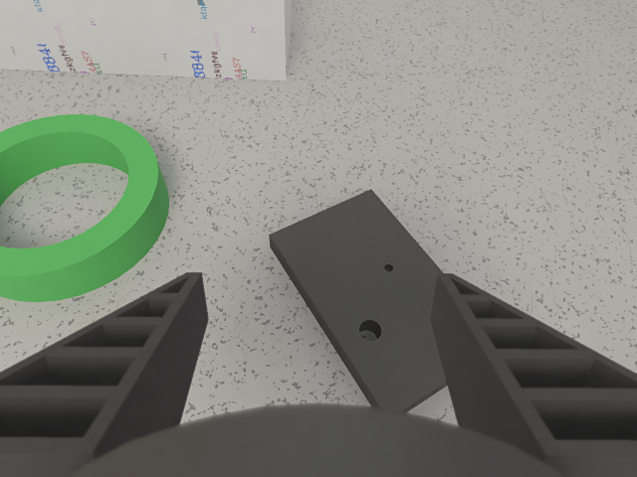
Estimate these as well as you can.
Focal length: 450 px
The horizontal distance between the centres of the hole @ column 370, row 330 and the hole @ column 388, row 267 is 3.4 centimeters.
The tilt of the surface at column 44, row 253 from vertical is 90 degrees.
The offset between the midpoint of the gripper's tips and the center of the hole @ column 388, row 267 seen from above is 6.7 centimeters.
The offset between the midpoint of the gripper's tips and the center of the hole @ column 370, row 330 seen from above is 3.5 centimeters.
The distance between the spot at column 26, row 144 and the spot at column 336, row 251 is 17.6 centimeters.
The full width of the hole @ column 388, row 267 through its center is 0.4 centimeters.
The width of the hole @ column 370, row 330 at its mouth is 1.0 centimeters.
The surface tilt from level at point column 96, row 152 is 90 degrees.
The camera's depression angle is 55 degrees.
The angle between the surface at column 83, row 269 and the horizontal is 90 degrees.
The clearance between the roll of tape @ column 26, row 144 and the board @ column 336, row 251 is 5.8 centimeters.
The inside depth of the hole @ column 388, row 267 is 0.4 centimeters.
